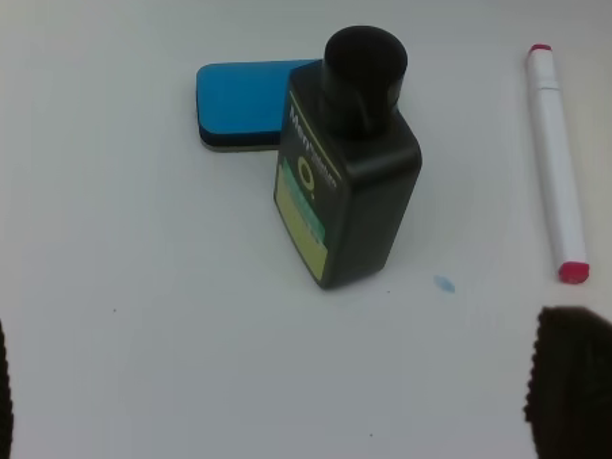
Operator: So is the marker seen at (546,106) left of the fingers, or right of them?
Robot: Right
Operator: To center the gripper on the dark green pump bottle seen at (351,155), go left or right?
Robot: Right
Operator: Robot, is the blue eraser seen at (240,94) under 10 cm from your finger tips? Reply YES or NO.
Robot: NO
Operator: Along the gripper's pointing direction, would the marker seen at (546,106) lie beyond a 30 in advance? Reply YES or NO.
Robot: NO
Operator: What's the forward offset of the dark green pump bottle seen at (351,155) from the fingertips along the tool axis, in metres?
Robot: 0.194 m
